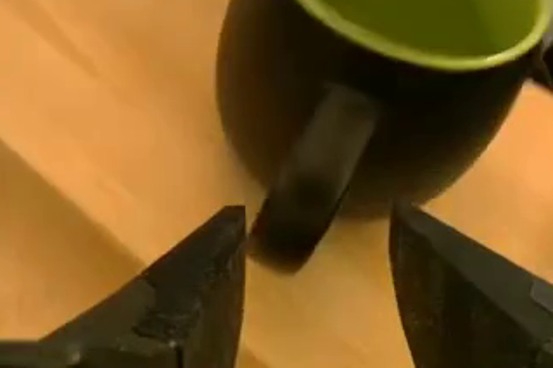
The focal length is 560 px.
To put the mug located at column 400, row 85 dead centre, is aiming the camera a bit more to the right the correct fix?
yes
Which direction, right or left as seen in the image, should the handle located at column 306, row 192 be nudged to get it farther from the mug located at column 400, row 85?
left
